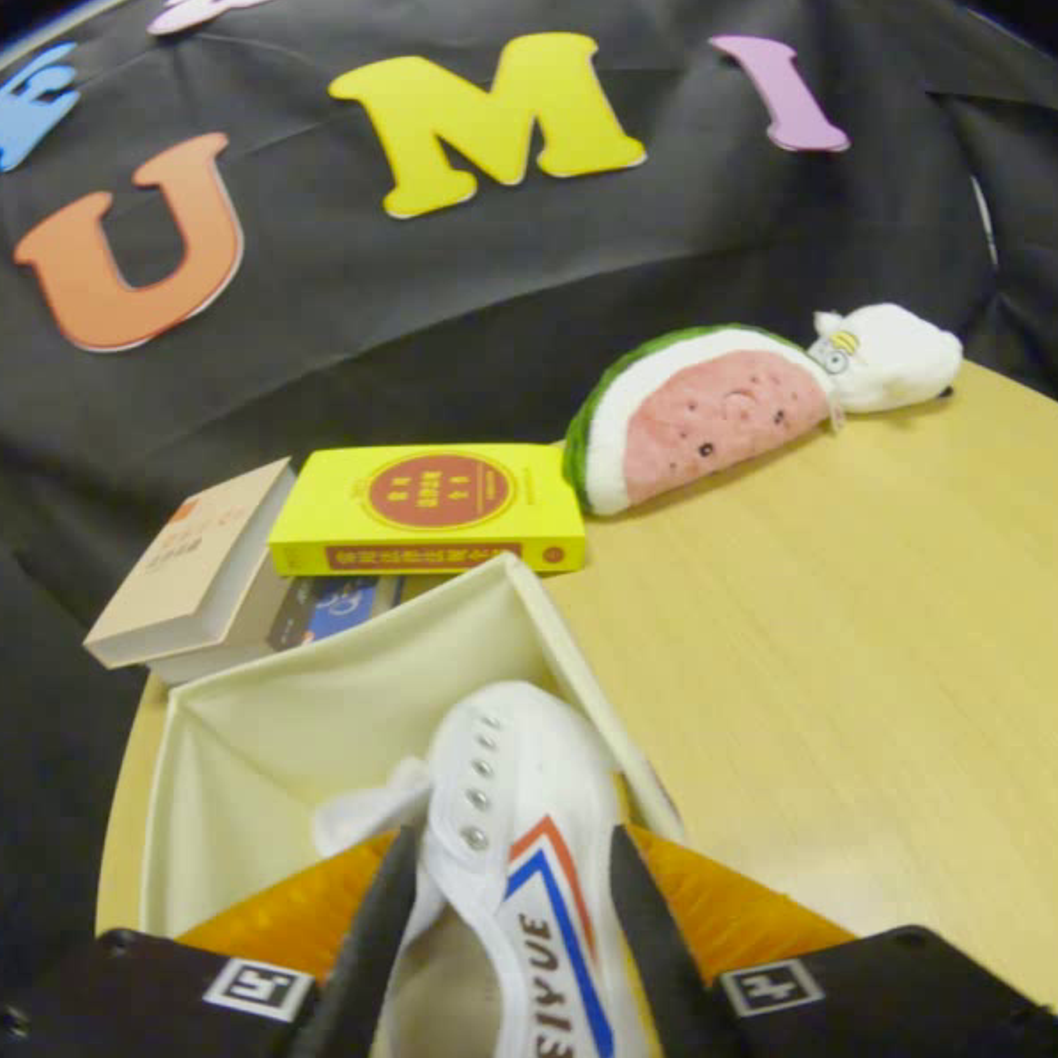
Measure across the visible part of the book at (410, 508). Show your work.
Physical span ≈ 26.1 cm
Edges: (282, 511), (577, 506)
Span in pixels = √((577 − 282)² + (511 − 506)²) = 295 px
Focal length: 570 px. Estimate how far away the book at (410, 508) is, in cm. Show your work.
Distance = focal length × physical span ÷ span in pixels = 570 × 26.1 ÷ 295 = 50.4 cm
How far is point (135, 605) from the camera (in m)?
0.44
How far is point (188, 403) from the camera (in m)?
0.60
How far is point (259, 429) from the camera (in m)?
0.65
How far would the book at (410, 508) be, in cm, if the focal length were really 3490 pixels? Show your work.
Distance = focal length × physical span ÷ span in pixels = 3490 × 26.1 ÷ 295 = 308.8 cm
